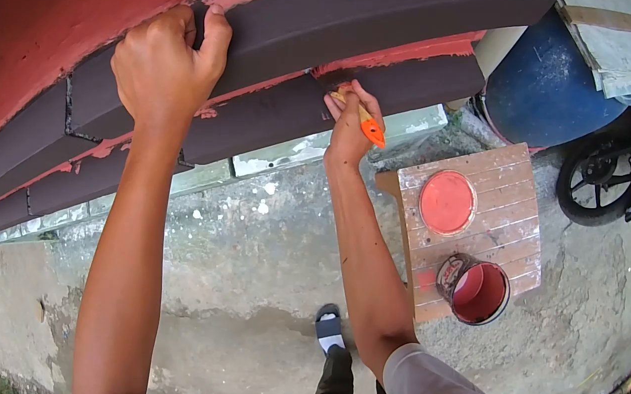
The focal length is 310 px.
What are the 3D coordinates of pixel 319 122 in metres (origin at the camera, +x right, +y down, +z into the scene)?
(0.009, -0.129, 0.523)

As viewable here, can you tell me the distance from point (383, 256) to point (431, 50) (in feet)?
1.227

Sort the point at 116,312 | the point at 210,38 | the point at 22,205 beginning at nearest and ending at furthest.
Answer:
the point at 116,312, the point at 210,38, the point at 22,205

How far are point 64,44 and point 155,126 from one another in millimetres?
176

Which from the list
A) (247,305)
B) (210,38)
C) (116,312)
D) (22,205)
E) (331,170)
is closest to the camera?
(116,312)

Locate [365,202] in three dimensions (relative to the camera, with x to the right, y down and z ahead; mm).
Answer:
(69, 7, 423)

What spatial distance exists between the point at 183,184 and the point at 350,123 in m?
0.611

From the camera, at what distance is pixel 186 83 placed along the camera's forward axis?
0.754 ft

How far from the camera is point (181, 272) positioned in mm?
1397

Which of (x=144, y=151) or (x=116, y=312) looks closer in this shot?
(x=116, y=312)

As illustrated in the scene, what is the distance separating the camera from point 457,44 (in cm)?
47.7

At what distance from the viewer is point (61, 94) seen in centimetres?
28.3

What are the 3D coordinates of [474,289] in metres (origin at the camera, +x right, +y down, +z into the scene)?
(0.460, 0.262, 0.760)

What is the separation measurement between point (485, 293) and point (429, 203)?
30.5cm

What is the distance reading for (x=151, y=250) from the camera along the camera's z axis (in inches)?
8.83

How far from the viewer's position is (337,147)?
16.98 inches

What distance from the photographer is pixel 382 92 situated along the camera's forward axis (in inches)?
20.92

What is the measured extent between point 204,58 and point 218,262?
4.145 ft

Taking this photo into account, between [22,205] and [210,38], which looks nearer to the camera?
[210,38]

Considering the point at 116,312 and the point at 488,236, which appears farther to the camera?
the point at 488,236

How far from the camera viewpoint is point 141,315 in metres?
0.207

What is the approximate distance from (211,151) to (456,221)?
0.663 metres

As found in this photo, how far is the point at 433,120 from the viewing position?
75.7 centimetres
